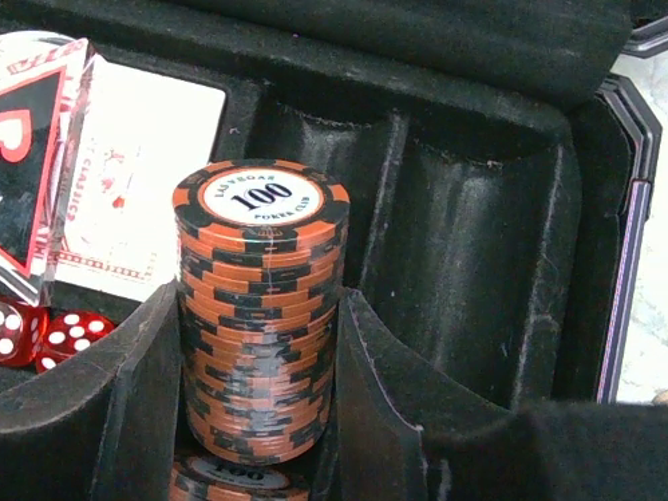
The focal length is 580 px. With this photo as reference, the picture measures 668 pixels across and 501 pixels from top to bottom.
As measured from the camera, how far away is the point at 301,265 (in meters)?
0.12

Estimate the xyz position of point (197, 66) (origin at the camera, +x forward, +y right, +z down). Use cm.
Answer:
(16.6, -4.0, -5.4)

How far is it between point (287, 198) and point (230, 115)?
5.3cm

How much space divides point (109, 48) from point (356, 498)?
0.14 meters

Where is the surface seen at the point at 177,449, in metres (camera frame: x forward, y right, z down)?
(0.146, -0.040, 0.050)

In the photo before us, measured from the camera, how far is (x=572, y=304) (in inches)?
6.40

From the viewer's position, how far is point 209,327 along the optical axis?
0.13 metres

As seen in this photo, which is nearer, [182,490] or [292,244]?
[292,244]

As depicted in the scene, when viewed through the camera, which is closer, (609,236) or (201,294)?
(201,294)

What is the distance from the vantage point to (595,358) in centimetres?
15.2

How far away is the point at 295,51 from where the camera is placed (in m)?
0.16

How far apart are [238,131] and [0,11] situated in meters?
0.08

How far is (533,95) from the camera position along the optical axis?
0.16m

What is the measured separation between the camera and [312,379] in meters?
0.14

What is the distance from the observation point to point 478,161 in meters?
0.19

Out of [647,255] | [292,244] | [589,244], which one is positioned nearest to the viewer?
[292,244]

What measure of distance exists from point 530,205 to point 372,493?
121mm

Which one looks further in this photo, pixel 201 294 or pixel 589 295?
pixel 589 295

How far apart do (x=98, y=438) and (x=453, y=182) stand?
0.473 ft

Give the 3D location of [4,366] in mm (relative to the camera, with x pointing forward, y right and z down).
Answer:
(161, -95, 33)

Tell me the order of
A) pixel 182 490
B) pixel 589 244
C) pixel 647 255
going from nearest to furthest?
pixel 182 490, pixel 589 244, pixel 647 255

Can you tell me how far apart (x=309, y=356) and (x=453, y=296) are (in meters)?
0.06

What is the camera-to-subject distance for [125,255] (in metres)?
0.16
